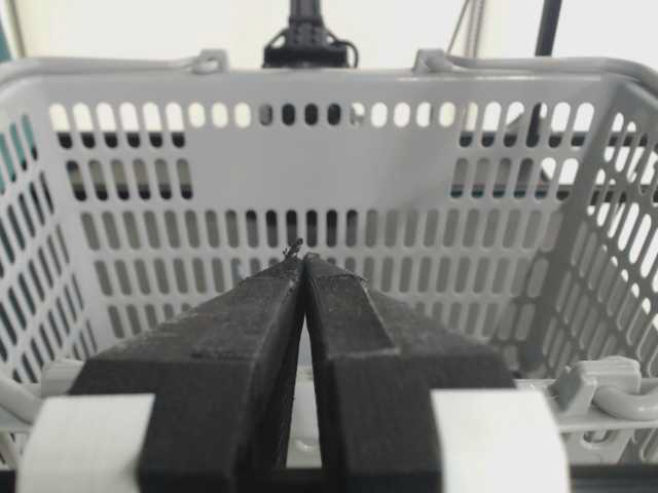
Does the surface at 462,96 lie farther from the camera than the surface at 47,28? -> no
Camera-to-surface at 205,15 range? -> 103.0 cm
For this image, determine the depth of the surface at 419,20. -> 108.5 cm
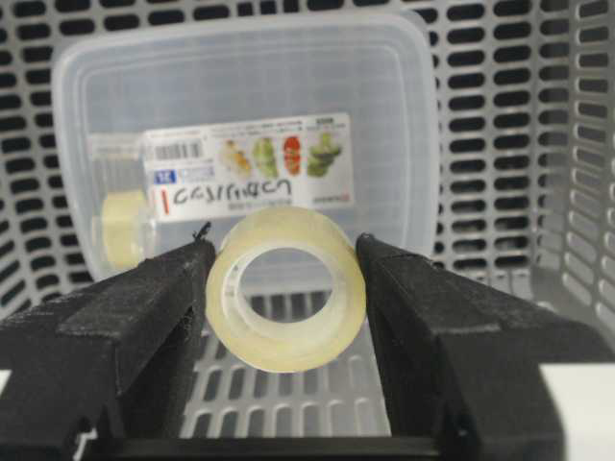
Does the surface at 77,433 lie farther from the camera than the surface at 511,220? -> no
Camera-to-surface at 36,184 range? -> 41.3 cm
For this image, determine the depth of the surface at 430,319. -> 10.0 cm
